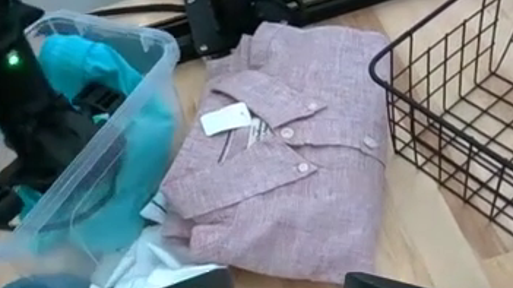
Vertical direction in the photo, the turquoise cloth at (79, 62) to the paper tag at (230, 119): down.
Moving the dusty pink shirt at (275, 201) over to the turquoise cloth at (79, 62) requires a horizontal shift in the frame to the left.
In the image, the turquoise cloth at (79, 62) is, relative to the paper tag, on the left.
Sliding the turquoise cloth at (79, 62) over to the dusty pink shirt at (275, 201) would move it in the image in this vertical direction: down.
